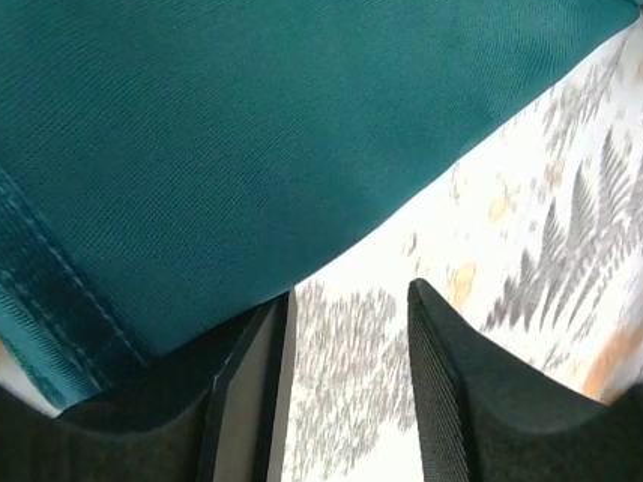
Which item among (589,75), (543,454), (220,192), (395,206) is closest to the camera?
(543,454)

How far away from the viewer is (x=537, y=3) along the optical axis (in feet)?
0.466

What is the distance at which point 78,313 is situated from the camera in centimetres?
10.2

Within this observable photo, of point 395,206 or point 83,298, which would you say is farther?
point 395,206

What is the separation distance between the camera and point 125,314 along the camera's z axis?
108 mm

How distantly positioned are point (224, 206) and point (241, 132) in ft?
0.043

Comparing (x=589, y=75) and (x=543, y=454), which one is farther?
(x=589, y=75)

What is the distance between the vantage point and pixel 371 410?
20.8 cm

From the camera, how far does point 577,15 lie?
0.151 metres

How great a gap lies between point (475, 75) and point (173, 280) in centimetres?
7.7

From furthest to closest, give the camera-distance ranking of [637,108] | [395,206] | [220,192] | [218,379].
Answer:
[637,108] > [395,206] > [220,192] > [218,379]

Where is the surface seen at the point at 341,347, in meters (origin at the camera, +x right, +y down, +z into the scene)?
(0.006, 0.030, 0.182)

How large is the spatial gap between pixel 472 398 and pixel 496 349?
0.073ft

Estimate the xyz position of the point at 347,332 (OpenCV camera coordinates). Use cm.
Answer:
(0.7, 2.5, 18.1)

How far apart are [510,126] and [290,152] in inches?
3.88

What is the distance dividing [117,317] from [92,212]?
0.060 ft

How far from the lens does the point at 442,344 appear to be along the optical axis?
0.099 metres

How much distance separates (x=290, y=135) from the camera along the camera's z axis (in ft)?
0.373

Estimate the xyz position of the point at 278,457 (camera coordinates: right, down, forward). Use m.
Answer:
(-0.008, 0.043, 0.132)

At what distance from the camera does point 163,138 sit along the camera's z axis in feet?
0.329

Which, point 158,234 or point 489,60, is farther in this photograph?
point 489,60

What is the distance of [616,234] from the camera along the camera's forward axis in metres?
0.286

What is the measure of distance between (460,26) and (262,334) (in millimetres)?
74
